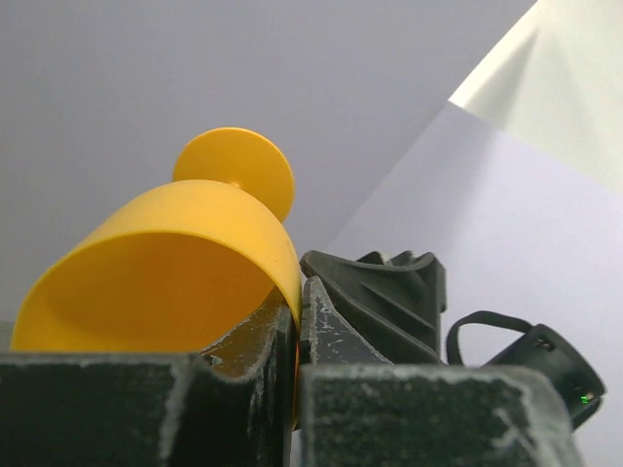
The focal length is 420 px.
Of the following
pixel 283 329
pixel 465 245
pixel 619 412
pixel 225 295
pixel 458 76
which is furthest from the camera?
pixel 458 76

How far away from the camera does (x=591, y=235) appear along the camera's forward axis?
785 millimetres

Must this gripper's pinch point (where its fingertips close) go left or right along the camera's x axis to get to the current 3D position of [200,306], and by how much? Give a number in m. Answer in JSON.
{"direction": "left", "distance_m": 0.041}

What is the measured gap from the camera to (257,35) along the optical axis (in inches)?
26.45

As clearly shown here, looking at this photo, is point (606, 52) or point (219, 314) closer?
point (219, 314)

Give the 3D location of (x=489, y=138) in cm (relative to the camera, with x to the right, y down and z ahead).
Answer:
(41.1, -21.9, 96.1)

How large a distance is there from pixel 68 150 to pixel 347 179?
586 mm

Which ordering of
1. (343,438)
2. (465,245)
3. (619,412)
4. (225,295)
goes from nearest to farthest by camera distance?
(343,438) < (225,295) < (619,412) < (465,245)

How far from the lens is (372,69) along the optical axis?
847mm

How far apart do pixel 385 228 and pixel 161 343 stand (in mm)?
913

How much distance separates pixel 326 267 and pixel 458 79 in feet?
3.215

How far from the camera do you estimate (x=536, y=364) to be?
0.263m

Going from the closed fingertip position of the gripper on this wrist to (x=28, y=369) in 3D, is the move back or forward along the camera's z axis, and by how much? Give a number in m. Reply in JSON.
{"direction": "back", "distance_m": 0.115}

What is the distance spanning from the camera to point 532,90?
984 millimetres

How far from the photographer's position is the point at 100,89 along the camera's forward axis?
23.50 inches

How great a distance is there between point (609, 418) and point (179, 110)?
87.5cm

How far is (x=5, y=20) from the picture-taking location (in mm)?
501

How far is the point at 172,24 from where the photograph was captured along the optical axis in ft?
1.957

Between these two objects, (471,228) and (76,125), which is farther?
(471,228)

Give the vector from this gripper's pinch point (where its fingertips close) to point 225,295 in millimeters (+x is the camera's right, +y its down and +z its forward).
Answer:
(-31, 6, 19)

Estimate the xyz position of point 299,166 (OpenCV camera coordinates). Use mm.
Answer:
(-25, -141, 894)

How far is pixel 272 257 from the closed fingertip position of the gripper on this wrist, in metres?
0.031

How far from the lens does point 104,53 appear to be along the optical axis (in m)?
0.573

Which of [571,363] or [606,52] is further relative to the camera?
[606,52]

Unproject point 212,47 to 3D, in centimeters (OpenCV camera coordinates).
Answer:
(-15.1, -28.5, 64.5)

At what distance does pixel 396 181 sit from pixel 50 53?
76.4 centimetres

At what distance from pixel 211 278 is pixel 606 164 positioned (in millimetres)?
965
